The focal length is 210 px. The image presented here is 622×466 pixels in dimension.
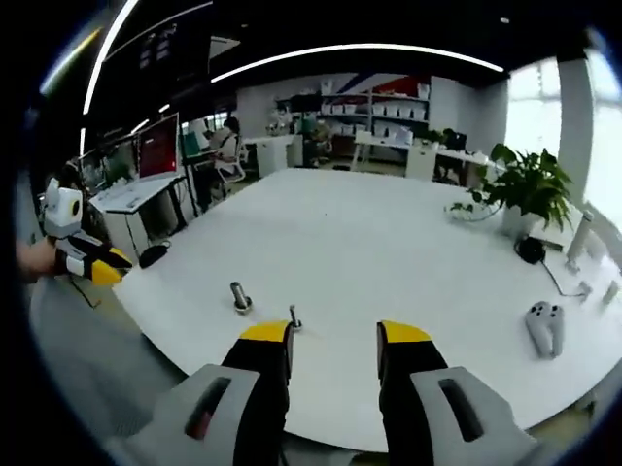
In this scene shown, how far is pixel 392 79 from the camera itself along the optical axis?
404.8cm

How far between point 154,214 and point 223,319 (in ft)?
7.739

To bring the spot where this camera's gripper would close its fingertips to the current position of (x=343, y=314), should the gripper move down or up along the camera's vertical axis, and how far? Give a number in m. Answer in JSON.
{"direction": "down", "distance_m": 0.088}

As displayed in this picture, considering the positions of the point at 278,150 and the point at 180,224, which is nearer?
the point at 180,224

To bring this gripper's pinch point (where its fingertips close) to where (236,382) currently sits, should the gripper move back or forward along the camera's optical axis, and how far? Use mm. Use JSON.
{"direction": "back", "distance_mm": 76}

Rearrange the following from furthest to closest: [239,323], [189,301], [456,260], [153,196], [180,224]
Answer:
[180,224] > [153,196] > [456,260] > [189,301] > [239,323]

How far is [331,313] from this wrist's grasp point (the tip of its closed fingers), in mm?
236

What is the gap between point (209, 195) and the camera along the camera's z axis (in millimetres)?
2259

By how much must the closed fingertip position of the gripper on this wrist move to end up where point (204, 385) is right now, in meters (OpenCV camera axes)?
(-0.053, -0.003, -0.082)

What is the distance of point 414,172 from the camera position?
2703 millimetres

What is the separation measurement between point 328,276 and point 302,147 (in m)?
3.925

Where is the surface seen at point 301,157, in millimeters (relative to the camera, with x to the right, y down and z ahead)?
(-487, -1521, 3951)

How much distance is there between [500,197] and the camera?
51.3cm

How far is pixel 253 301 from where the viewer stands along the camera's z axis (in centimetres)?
36.6

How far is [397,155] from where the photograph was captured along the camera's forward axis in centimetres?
476.4

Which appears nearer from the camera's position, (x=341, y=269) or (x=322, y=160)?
(x=341, y=269)

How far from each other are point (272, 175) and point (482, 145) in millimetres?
5263

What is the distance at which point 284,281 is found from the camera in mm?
419

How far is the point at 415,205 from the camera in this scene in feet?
2.459

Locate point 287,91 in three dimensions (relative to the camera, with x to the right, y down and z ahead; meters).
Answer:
(-1.116, -4.076, 4.846)

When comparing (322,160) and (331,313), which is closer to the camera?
(331,313)

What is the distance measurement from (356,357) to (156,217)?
2589 mm

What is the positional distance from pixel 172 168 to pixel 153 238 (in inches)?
72.22

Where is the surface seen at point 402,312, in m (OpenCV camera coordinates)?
(0.141, 0.145, 0.340)

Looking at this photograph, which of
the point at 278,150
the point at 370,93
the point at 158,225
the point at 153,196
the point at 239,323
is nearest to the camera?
the point at 239,323

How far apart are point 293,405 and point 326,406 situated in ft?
0.146

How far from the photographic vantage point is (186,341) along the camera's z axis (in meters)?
0.269
